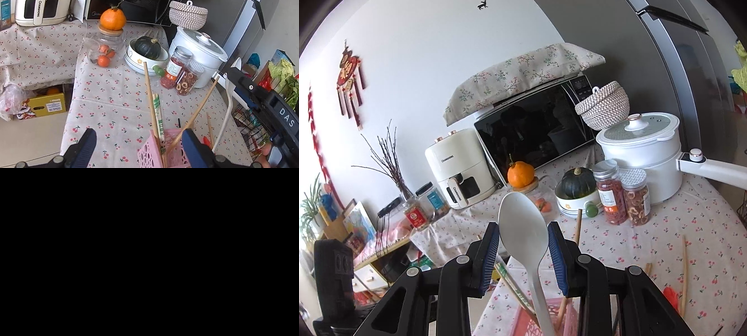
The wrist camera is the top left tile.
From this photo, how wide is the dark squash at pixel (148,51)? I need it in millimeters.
Probably around 95 millimeters.
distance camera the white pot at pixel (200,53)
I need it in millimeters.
424 millimeters, roughly.
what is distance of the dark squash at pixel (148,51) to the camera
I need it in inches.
The camera is 18 inches from the dark squash at pixel (148,51).
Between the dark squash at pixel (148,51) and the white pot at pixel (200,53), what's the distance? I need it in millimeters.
It comes to 175 millimeters.
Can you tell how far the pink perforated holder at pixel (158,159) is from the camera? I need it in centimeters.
Around 19 centimeters.
